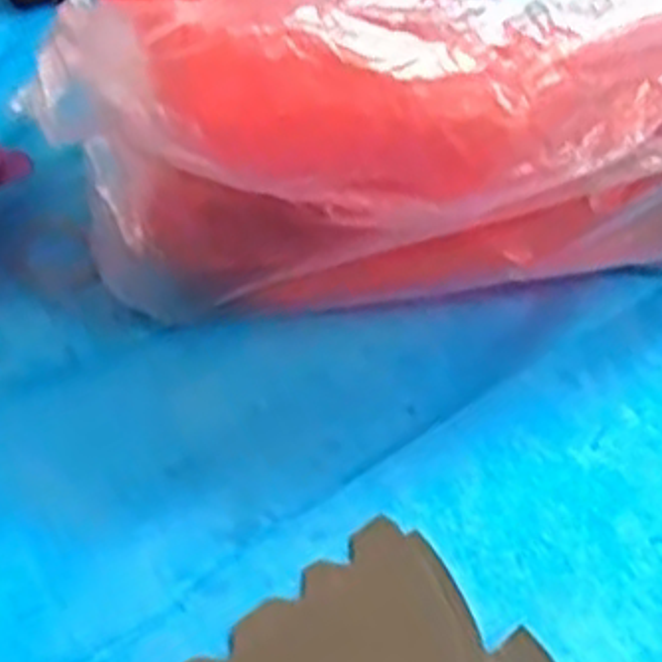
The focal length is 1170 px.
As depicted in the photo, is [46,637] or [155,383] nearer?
[46,637]

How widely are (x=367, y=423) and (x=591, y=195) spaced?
5.35 inches

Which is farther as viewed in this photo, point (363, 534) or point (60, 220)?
point (60, 220)

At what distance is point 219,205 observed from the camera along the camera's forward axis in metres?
0.506

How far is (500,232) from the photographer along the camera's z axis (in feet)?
1.601

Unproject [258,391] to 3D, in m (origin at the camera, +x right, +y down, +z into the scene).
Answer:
(-0.030, 0.025, 0.499)

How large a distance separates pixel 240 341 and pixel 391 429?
76 mm

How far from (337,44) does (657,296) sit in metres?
0.219

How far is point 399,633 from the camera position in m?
0.419

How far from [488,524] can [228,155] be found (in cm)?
17.4

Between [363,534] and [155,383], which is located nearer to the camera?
[363,534]

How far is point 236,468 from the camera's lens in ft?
1.569

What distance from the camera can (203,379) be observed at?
0.506m

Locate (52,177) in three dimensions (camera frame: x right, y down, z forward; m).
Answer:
(-0.141, -0.078, 0.595)

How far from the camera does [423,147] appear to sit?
0.444 meters

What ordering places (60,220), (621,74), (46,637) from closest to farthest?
1. (46,637)
2. (621,74)
3. (60,220)

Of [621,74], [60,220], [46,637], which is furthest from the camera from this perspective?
[60,220]

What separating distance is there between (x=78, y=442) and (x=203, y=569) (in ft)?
0.256

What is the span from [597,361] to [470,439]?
0.079 meters

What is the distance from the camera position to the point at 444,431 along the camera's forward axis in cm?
49.2

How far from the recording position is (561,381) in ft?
1.694

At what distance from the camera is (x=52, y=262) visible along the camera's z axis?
1.831 ft

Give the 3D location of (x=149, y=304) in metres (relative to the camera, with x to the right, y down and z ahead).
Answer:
(-0.082, -0.012, 0.534)
